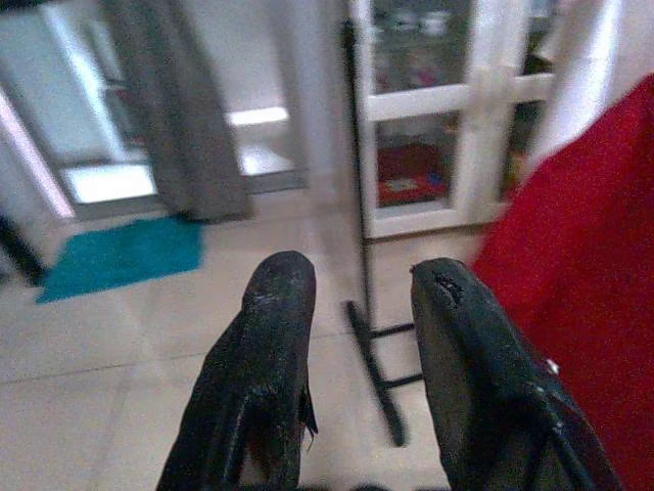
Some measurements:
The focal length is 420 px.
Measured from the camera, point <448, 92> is 96 cm away.
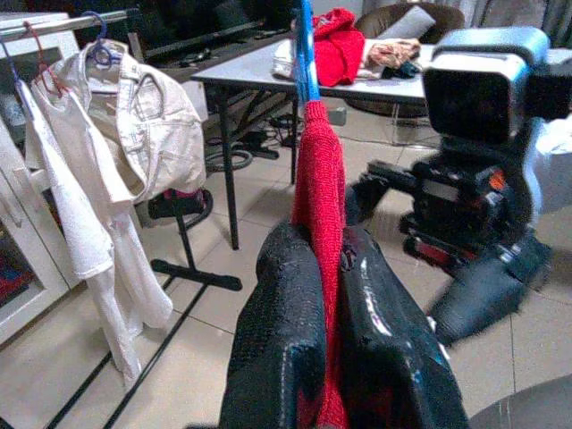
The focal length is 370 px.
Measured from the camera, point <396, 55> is 94 cm away.
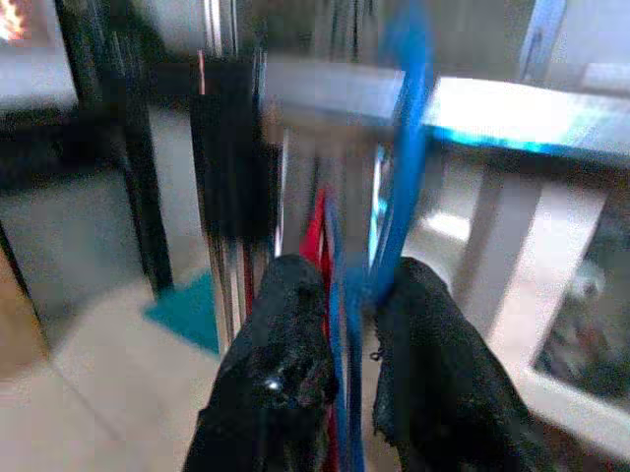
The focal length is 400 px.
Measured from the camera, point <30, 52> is 83 cm away.
